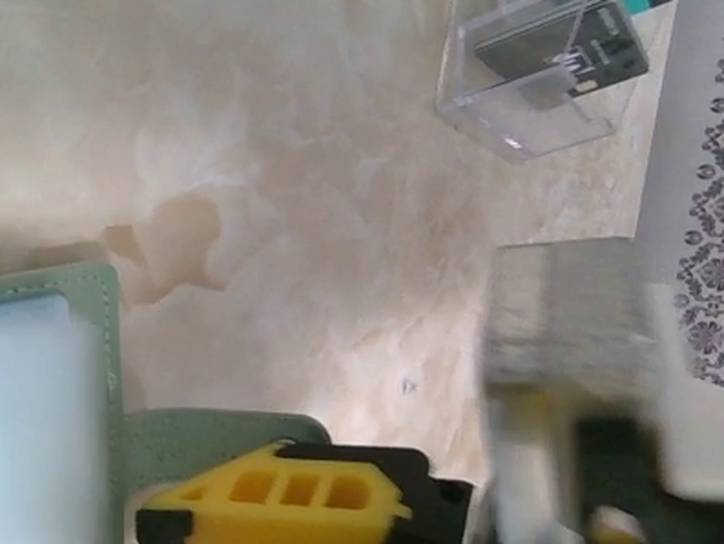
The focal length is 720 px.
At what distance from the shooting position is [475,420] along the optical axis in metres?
0.394

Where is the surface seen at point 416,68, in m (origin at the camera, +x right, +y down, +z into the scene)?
(0.020, -0.075, 0.276)

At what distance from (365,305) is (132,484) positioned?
12.2 centimetres

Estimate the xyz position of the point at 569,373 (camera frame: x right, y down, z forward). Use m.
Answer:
(0.026, 0.013, 0.093)

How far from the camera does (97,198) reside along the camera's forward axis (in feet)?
0.514

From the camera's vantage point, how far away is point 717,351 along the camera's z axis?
2.249 ft

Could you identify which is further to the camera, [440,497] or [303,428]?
[303,428]

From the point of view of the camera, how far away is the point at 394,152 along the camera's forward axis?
27.1 cm

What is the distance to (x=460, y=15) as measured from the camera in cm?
29.5

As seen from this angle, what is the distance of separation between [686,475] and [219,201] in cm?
13.7

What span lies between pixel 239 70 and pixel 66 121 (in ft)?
0.188

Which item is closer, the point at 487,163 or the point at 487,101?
the point at 487,101

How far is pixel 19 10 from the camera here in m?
0.135

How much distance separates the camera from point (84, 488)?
0.155m

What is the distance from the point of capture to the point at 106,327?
15.6 centimetres

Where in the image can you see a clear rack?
(526, 90)

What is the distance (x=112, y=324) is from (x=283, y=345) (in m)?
0.078

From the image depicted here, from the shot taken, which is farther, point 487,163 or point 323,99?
point 487,163
